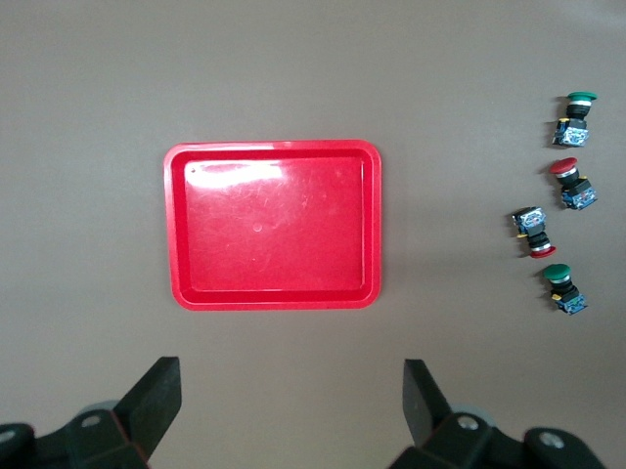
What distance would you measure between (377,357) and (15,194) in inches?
25.92

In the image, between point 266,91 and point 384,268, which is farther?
point 384,268

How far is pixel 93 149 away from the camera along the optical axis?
604mm

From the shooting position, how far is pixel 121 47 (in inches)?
22.90

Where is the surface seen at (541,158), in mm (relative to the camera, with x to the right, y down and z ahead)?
(363, -129, 607)

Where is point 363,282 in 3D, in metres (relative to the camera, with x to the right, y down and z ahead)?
(0.078, 0.073, 0.628)

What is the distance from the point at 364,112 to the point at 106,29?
0.418 m

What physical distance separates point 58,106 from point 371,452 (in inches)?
31.01

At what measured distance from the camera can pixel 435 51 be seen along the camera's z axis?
582 millimetres

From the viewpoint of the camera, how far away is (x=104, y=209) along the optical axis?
0.617m

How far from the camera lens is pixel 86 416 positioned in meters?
0.105

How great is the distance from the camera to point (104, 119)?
0.597m

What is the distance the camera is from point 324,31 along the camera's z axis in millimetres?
579

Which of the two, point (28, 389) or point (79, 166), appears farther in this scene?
point (28, 389)

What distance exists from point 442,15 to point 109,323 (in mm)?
737

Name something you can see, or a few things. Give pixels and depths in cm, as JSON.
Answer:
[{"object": "red tray", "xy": [274, 230], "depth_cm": 62.0}, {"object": "red buttons", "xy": [531, 232], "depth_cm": 59.6}]

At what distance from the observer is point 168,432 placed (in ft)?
2.214

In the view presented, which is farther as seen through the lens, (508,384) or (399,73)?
(508,384)
